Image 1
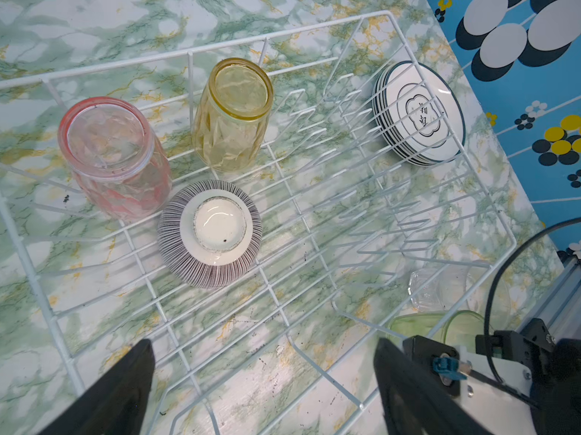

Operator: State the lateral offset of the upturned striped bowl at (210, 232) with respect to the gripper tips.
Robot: left: 4.5 centimeters
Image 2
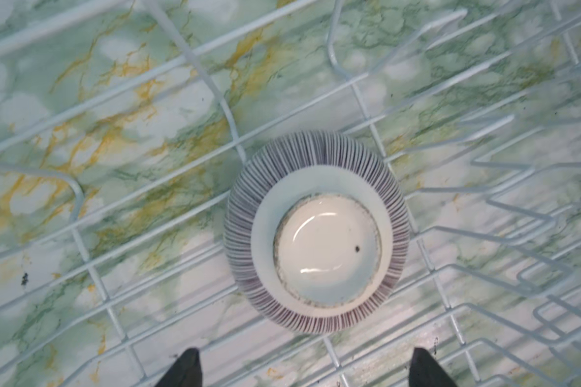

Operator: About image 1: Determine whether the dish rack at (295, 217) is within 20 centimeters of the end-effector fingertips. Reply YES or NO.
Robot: NO
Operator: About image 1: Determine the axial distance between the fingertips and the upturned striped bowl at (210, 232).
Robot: about 13.4 centimeters
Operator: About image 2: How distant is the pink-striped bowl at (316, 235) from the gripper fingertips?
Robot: about 6.0 centimeters
